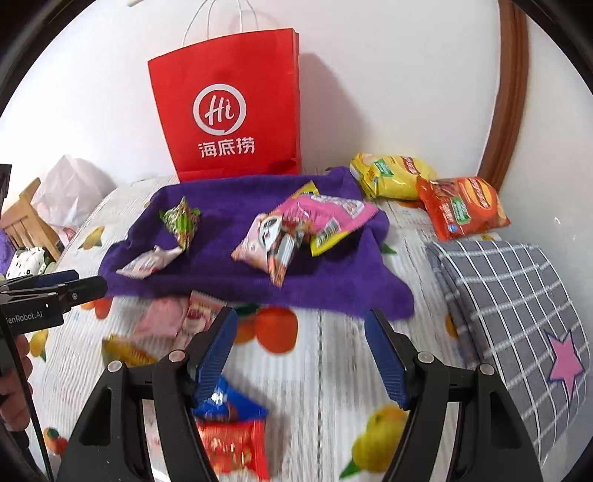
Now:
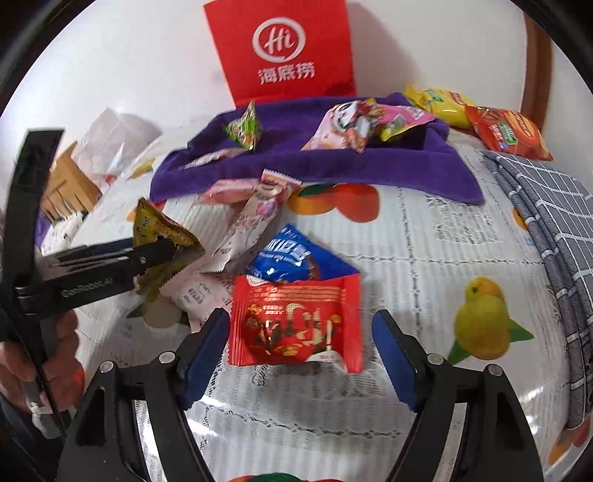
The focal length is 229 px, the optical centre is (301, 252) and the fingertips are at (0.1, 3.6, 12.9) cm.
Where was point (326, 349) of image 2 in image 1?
[242, 467]
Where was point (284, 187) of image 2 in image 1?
[208, 319]
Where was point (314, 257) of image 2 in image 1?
[231, 401]
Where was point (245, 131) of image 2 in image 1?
[179, 229]
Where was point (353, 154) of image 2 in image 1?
[272, 287]
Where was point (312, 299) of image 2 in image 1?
[229, 439]
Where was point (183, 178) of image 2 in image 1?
[123, 283]
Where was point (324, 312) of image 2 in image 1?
[237, 447]
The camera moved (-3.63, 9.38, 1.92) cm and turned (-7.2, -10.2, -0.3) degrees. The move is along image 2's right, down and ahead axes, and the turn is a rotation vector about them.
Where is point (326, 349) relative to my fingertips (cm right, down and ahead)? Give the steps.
In image 1: (242, 467)
Lens distortion: too large to triangulate
Depth by eye ≈ 11.0 cm
Right of the camera ≈ 1.3 cm
Down from the camera ≈ 5.0 cm
Offset = (right, down, depth) - fingertips = (1.3, 5.0, 11.0) - (0.1, 3.6, 12.9) = (1.2, 1.4, -1.9) cm
If I closed now, would that point be between the fingertips? yes
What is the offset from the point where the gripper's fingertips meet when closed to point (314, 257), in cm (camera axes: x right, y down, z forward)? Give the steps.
In image 1: (231, 401)
Lens distortion: too large to triangulate
Depth by eye ≈ 14.7 cm
Right of the camera = (x - centre x) × depth / focal length = (314 - 301) × 14.7 / 229 = 0.8 cm
Down from the camera = (y - centre y) × depth / focal length = (257 - 252) × 14.7 / 229 = 0.3 cm
Offset = (right, down, depth) - fingertips = (0.8, 0.3, 14.7) - (0.1, 3.6, 12.9) = (0.7, -3.3, 1.8) cm
If I closed now, would that point be between the fingertips? no
